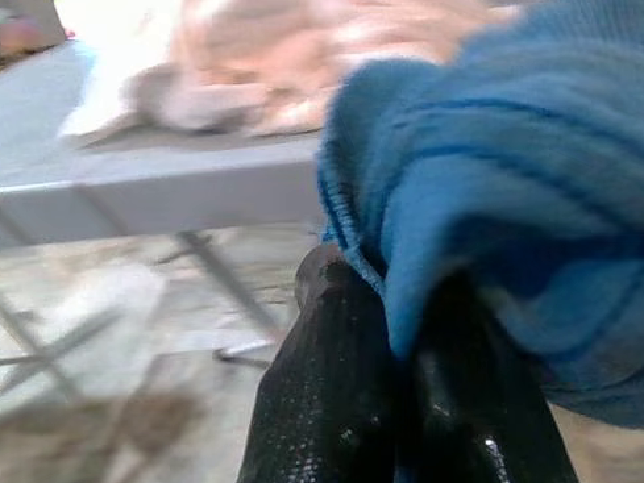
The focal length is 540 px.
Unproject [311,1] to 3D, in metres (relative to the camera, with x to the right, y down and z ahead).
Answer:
(-0.007, -0.162, 0.367)

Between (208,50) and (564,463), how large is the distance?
13.43 inches

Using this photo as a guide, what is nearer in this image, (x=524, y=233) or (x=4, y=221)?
(x=524, y=233)

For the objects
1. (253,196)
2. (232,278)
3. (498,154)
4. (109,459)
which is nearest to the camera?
(498,154)

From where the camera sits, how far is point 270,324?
2.215 ft

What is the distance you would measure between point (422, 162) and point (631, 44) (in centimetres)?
3.7

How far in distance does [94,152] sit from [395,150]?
0.34 meters

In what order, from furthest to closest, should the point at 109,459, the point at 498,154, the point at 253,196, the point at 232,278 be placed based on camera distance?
1. the point at 109,459
2. the point at 232,278
3. the point at 253,196
4. the point at 498,154

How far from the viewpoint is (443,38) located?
0.34 metres

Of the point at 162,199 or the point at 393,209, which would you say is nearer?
the point at 393,209

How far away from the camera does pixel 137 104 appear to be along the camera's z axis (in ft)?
1.24

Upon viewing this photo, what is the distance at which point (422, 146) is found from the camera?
0.07m

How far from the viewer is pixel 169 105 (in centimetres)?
36.4

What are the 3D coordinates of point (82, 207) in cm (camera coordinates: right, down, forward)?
(-15.0, -2.1, 34.3)

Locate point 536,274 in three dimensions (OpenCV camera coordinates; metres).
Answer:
(0.028, 0.004, 0.068)

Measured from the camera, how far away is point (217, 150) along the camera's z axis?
0.33 meters

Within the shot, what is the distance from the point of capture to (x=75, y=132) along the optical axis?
373 mm

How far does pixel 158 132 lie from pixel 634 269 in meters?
0.35

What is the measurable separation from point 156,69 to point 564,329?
1.100ft

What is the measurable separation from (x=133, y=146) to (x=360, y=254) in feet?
1.06

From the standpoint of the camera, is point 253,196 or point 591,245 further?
point 253,196

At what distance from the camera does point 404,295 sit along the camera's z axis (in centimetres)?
6.4

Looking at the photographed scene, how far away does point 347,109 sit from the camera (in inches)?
2.95
